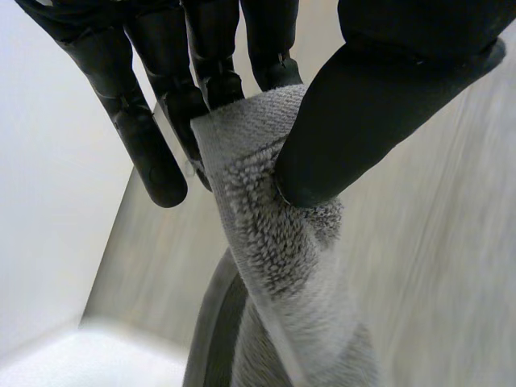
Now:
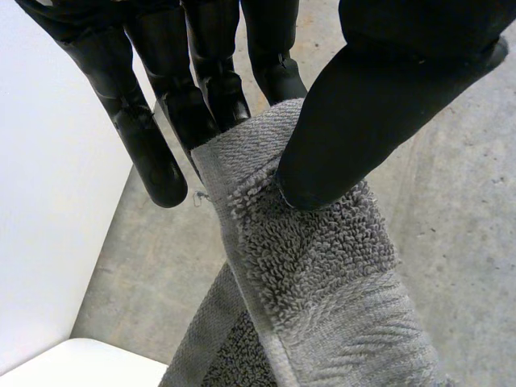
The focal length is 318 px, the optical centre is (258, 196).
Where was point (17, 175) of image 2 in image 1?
[7, 142]
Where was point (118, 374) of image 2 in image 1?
[130, 359]
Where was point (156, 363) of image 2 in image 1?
[171, 347]
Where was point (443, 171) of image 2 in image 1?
[499, 143]
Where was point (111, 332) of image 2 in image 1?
[125, 314]
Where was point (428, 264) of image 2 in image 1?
[477, 251]
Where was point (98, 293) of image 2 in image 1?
[112, 273]
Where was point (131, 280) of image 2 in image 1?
[145, 261]
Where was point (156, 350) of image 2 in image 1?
[172, 334]
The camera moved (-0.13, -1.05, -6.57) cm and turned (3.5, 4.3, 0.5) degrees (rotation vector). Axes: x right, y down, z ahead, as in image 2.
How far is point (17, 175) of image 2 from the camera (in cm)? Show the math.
Match in image 1: (7, 142)
Lens distortion: small
With the camera's turn undone = (7, 142) rotated by (-3.5, -4.3, -0.5) degrees = (-32, 161)
Disparity in x = -32 − 17 = -49 px
Pixels from centre = -32 − 258 = -290 px
Depth = (focal length × move right − pixels from centre × move ahead) / disparity = (318 × (-0.13) − (-290) × (-6.57)) / (-49) = (-41.34 − 1905.3) / (-49) = -1946.64 / (-49) = 39.7 cm
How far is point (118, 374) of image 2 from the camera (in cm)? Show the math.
Match in image 1: (130, 359)
Lens distortion: small
With the camera's turn undone = (130, 359) rotated by (-3.5, -4.3, -0.5) degrees = (98, 392)
Disparity in x = 98 − 118 = -20 px
Pixels from centre = 98 − 258 = -160 px
Depth = (focal length × move right − pixels from centre × move ahead) / disparity = (318 × (-0.13) − (-160) × (-6.57)) / (-20) = (-41.34 − 1051.2) / (-20) = -1092.54 / (-20) = 54.6 cm
